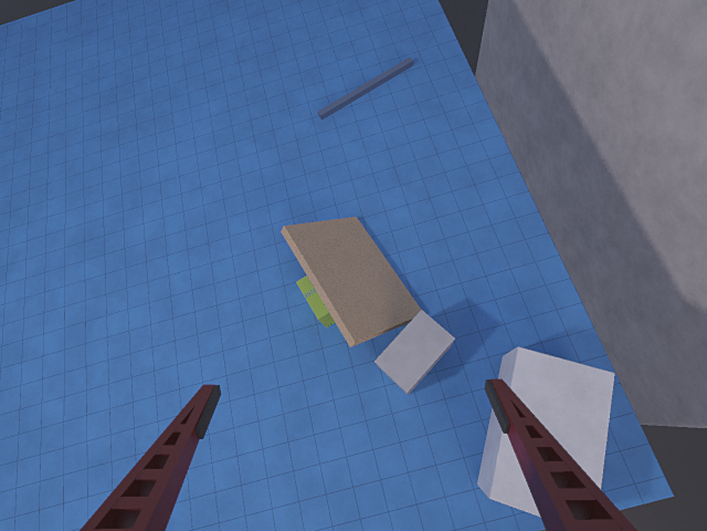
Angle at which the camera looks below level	69°
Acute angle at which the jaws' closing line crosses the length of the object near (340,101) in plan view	30°
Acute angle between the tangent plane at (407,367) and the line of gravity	90°
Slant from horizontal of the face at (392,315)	42°
